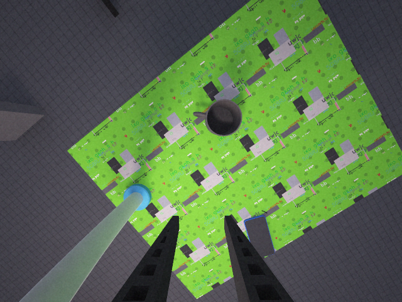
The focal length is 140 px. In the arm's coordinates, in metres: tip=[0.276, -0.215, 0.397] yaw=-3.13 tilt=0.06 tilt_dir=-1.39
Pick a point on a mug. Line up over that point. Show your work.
Mug: pixel (221, 117)
Where the gripper would land: (202, 150)
Offset right in the image ≈ 0.064 m
Offset up in the image ≈ 0.102 m
Image right, in the arm's axes = (cos(yaw), sin(yaw)) = (cos(-3.13), sin(-3.13)) = (-1.000, -0.012)
Image up, in the arm's axes = (-sin(yaw), cos(yaw)) = (0.012, -1.000)
Move = offset right × image right + offset up × image up = 0.064 × (-1.000, -0.012) + 0.102 × (0.012, -1.000) = (-0.063, -0.103) m
Goal = tip + move = (0.276, -0.215) + (-0.063, -0.103) = (0.213, -0.318) m
Distance to move = √((-0.063)² + (-0.103)²) = 0.121 m
Lined up already (within 0.02 m)? 0.121 ≥ 0.02, so no
